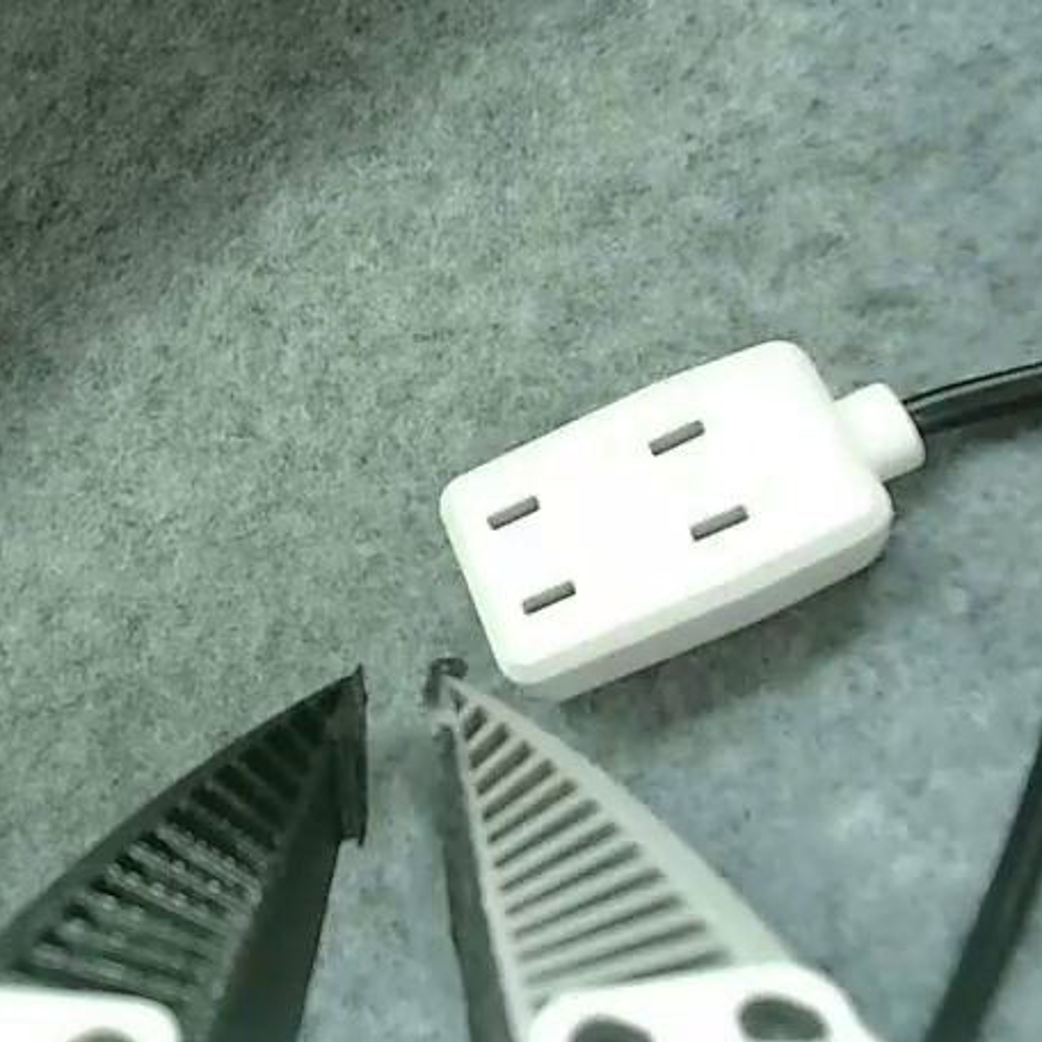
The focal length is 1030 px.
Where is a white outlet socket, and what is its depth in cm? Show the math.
Pixel: (670, 515)
Opposite edges: (472, 599), (911, 416)
Size in pixels = sqrt((911 - 472)**2 + (599 - 416)**2) = 476 px
Physical size ~ 5.5 cm
Distance from the camera = focal length * physical size / size in pixels = 1030 * 5.5 / 476 = 11.9 cm
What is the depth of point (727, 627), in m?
0.12
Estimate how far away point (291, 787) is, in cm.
11.1
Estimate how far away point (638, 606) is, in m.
0.12
